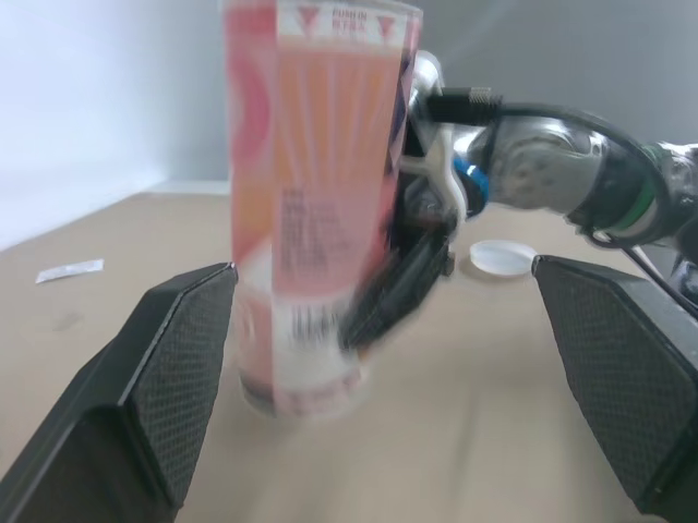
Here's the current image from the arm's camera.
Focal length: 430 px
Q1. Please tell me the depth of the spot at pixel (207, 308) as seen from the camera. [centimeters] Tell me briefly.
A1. Estimated at 8.2 cm.

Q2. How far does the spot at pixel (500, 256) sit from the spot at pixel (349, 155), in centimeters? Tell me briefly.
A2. 36.6 cm

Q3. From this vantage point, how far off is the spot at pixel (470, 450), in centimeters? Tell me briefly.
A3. Estimated at 24.1 cm.

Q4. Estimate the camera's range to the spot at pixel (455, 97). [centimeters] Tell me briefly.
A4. Looks like 19.5 cm.

